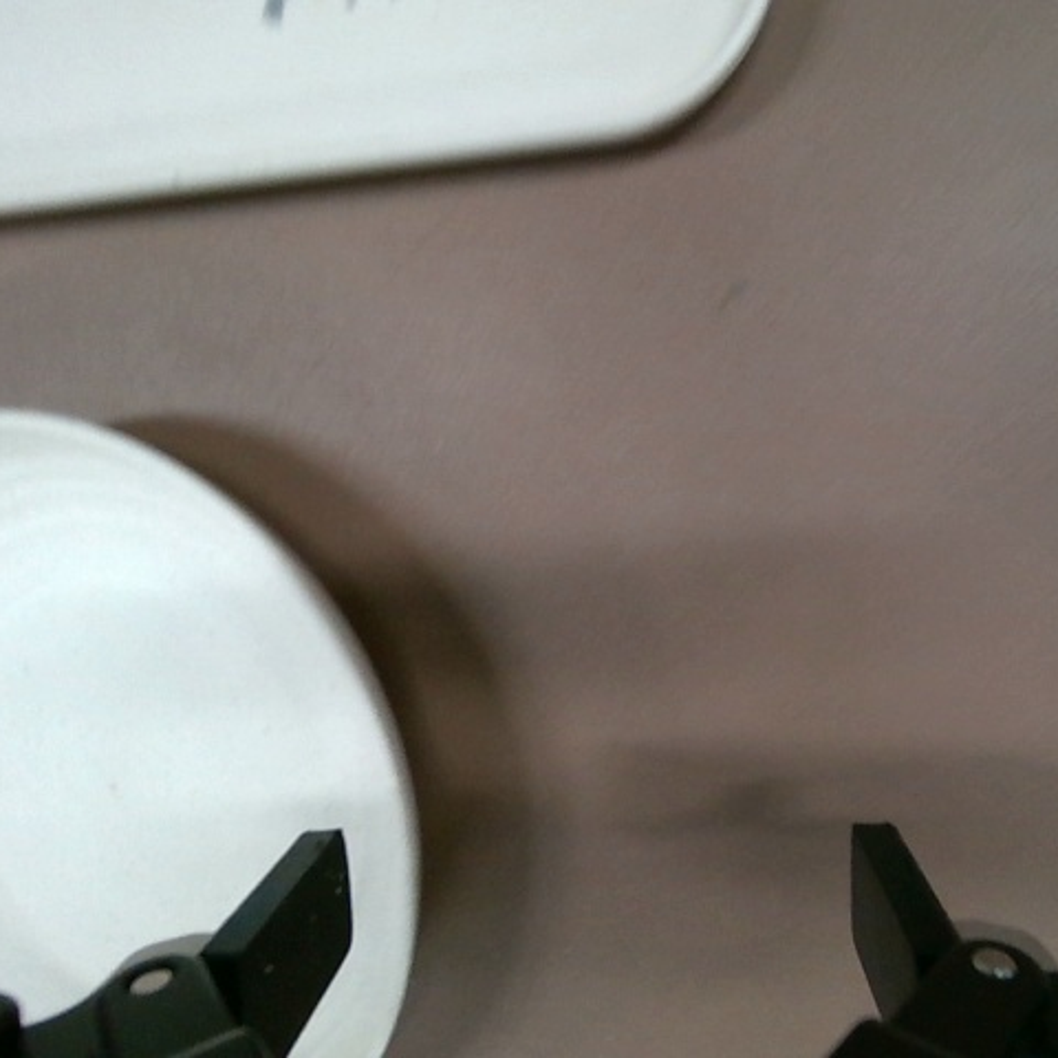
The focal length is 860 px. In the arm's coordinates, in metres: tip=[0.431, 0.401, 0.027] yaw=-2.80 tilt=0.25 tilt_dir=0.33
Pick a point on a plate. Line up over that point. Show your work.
Plate: pixel (126, 730)
Going straight down, the gripper lands at: (640, 783)
Offset right in the picture ≈ -0.136 m
Offset up in the picture ≈ 0.004 m
Picture right, in the arm's axes = (cos(yaw), sin(yaw)) = (cos(-2.80), sin(-2.80)) = (-0.942, -0.335)
Picture up, in the arm's axes = (-sin(yaw), cos(yaw)) = (0.335, -0.942)
Move = offset right * picture right + offset up * picture up = -0.136 * (-0.942, -0.335) + 0.004 * (0.335, -0.942) = (0.129, 0.042) m
Target = tip + move = (0.431, 0.401) + (0.129, 0.042) = (0.560, 0.443) m
Length of the move = sqrt(0.129^2 + 0.042^2) = 0.136 m
Lined up before moving (within 0.02 m)? 0.136 >= 0.02, so no
